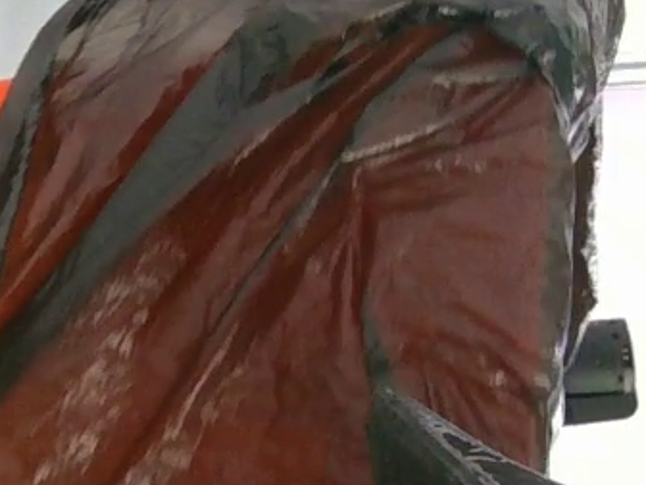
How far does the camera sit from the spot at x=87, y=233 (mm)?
Around 179 mm.
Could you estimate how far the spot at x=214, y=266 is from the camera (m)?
0.175 m, roughly.
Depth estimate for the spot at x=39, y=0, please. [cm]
66.2 cm or so.
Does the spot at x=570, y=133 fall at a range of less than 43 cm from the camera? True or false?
True
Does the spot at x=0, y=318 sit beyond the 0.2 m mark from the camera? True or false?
False
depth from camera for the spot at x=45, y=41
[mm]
The depth is 211 mm.
